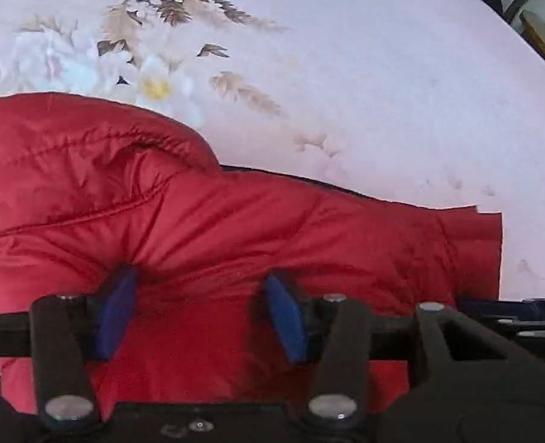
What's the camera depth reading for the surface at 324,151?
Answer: 26.4 cm
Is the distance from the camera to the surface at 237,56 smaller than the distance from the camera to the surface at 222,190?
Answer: nope
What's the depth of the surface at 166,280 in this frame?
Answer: 14.5 cm
